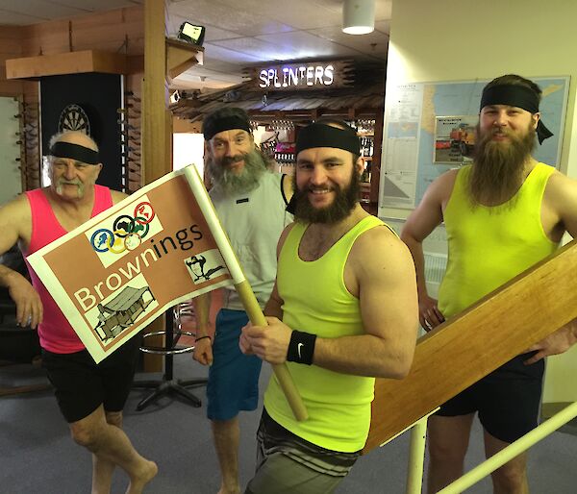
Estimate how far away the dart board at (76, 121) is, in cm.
452.0
